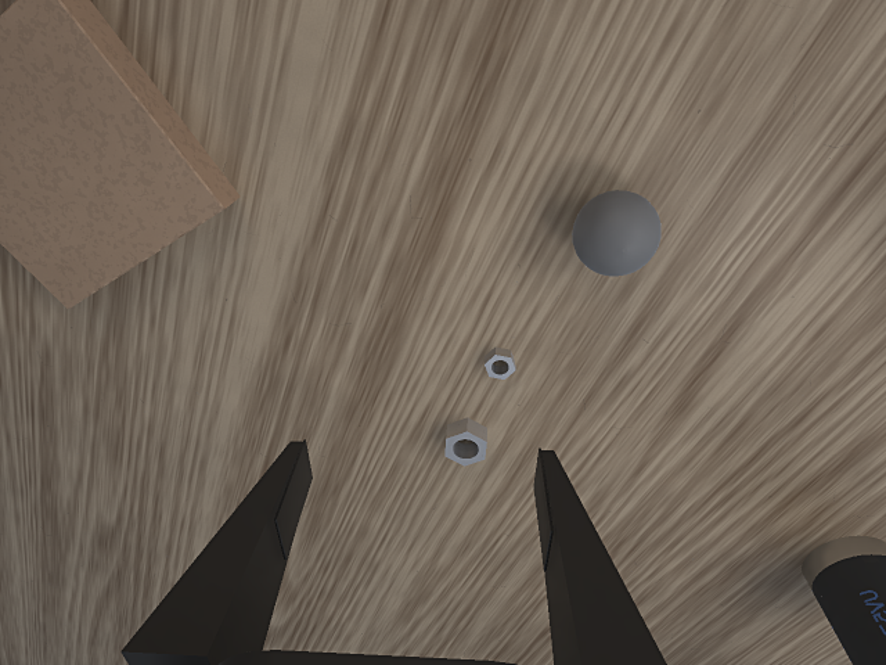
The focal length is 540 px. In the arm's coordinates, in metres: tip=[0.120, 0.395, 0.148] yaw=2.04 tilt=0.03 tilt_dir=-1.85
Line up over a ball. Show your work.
Ball: pixel (616, 233)
Spot straight below the gripper: (453, 242)
Offset right in the picture ≈ 0.073 m
Offset up in the picture ≈ 0.022 m
Picture right, in the arm's axes = (cos(yaw), sin(yaw)) = (cos(2.04), sin(2.04)) = (-0.452, 0.892)
Picture up, in the arm's axes = (-sin(yaw), cos(yaw)) = (-0.892, -0.452)
Move = offset right × picture right + offset up × picture up = 0.073 × (-0.452, 0.892) + 0.022 × (-0.892, -0.452) = (-0.053, 0.055) m
New position = tip + move = (0.120, 0.395) + (-0.053, 0.055) = (0.067, 0.450) m
Distance to move = √((-0.053)² + 0.055²) = 0.076 m
Lined up already (within 0.02 m)? 0.076 ≥ 0.02, so no
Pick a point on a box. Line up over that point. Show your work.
Box: pixel (90, 153)
Spot straight below the gripper: (453, 242)
Offset right in the picture ≈ -0.168 m
Offset up in the picture ≈ 0.046 m
Picture right, in the arm's axes = (cos(yaw), sin(yaw)) = (cos(2.04), sin(2.04)) = (-0.452, 0.892)
Picture up, in the arm's axes = (-sin(yaw), cos(yaw)) = (-0.892, -0.452)
Move = offset right × picture right + offset up × picture up = -0.168 × (-0.452, 0.892) + 0.046 × (-0.892, -0.452) = (0.035, -0.171) m
New position = tip + move = (0.120, 0.395) + (0.035, -0.171) = (0.155, 0.224) m
Distance to move = √(0.035² + (-0.171)²) = 0.175 m
Lined up already (within 0.02 m)? 0.175 ≥ 0.02, so no
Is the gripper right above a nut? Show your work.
Nut: pixel (500, 370)
Spot straight below the gripper: (453, 242)
Offset right in the picture ≈ 0.029 m
Offset up in the picture ≈ -0.078 m
Picture right, in the arm's axes = (cos(yaw), sin(yaw)) = (cos(2.04), sin(2.04)) = (-0.452, 0.892)
Picture up, in the arm's axes = (-sin(yaw), cos(yaw)) = (-0.892, -0.452)
Move = offset right × picture right + offset up × picture up = 0.029 × (-0.452, 0.892) + (-0.078) × (-0.892, -0.452) = (0.056, 0.061) m
New position = tip + move = (0.120, 0.395) + (0.056, 0.061) = (0.176, 0.456) m
Distance to move = √(0.056² + 0.061²) = 0.083 m
Lined up (within 0.02 m)? 0.083 ≥ 0.02, so no
